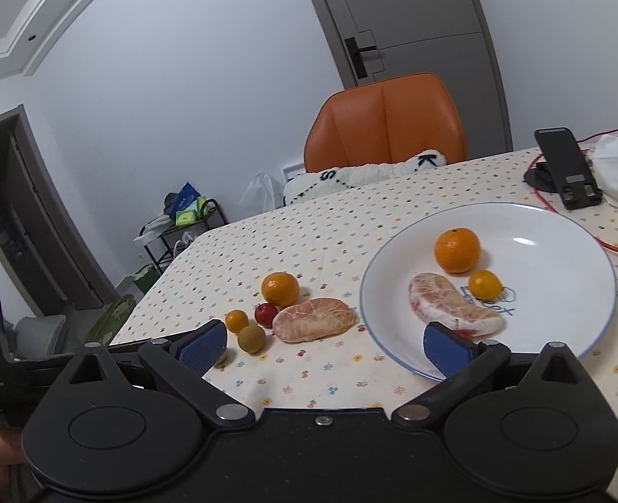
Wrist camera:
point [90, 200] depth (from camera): 214.2 centimeters
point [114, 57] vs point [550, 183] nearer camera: Point [550, 183]
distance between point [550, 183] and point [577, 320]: 25.3 centimeters
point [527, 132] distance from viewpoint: 118.4 centimeters
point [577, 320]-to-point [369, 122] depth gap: 64.7 centimeters
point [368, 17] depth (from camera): 124.0 centimeters
